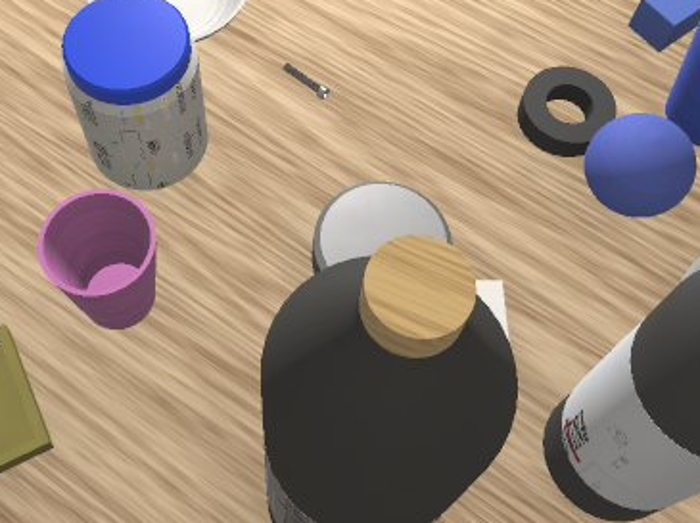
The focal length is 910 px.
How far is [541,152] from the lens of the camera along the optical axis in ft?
2.076

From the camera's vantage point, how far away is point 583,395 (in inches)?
18.95

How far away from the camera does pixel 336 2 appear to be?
67.5cm

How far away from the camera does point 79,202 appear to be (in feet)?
1.666

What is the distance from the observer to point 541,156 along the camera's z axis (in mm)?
632

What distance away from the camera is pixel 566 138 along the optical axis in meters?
0.616

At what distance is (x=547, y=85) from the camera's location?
0.633m

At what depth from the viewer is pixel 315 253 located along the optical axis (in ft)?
1.823
